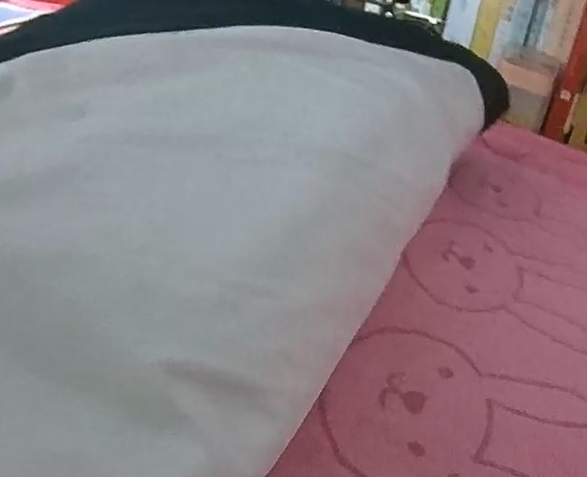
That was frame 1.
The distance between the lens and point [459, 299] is 26.0 centimetres.
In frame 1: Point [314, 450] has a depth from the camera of 18.4 centimetres.
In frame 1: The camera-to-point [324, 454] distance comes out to 18.4 centimetres.
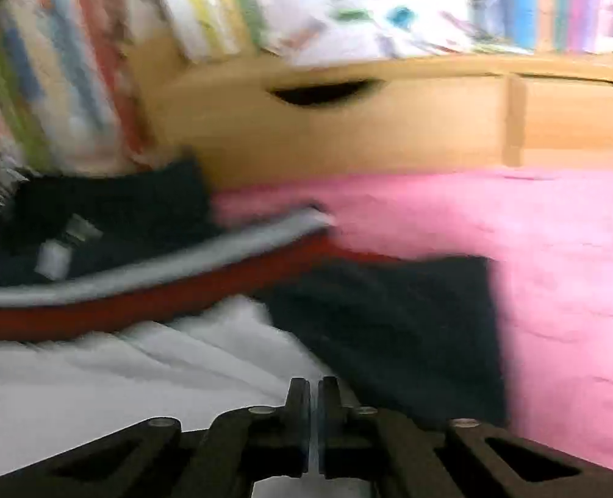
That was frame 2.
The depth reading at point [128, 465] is 6.9 centimetres.
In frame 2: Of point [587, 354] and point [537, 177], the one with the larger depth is point [537, 177].
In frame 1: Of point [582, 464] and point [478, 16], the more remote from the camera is point [478, 16].
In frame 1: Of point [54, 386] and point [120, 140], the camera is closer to point [54, 386].
